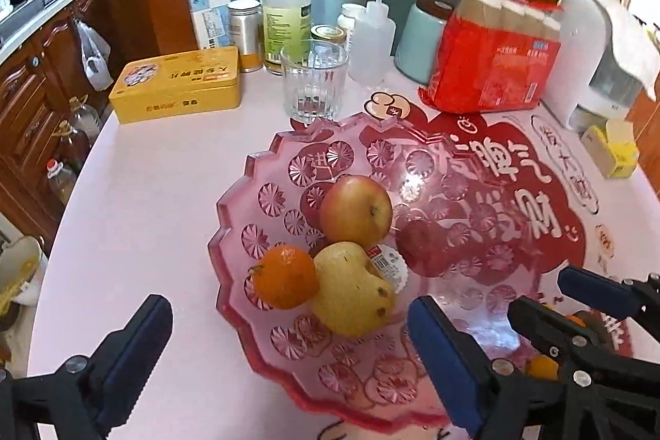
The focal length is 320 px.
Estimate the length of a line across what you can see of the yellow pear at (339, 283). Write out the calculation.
True span ≈ 6.9 cm
Opposite edges: (316, 254), (377, 329)
Span in the image = √((377 − 316)² + (329 − 254)²) = 97 px
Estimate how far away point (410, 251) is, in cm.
29.2
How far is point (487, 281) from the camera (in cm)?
23.7
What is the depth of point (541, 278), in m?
0.270
